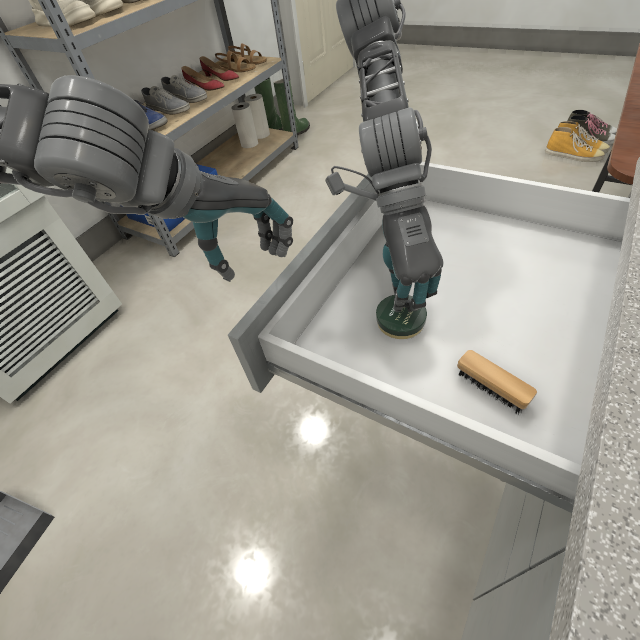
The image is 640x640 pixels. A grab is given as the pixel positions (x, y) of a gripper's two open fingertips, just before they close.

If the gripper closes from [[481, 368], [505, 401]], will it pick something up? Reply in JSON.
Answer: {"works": false, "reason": "too_narrow"}

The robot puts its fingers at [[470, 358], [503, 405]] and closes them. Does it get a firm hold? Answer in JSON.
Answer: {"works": false, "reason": "finger_hits_object"}

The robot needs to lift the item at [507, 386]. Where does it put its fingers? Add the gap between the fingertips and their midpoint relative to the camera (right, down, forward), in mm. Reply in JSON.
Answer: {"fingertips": [[471, 397], [505, 369]], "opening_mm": 70, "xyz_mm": [232, 86, 544]}

